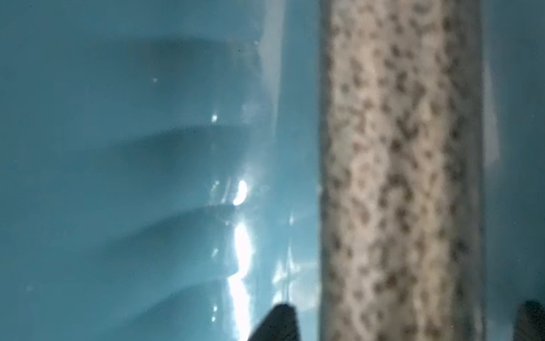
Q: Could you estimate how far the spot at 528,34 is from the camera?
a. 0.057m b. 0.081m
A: b
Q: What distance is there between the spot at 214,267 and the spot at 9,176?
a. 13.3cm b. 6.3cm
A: b
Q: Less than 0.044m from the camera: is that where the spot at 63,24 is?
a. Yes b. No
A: b
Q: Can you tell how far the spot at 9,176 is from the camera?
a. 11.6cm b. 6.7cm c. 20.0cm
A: a
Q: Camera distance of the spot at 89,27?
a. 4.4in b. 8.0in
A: a
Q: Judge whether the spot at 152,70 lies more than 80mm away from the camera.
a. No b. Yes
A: b
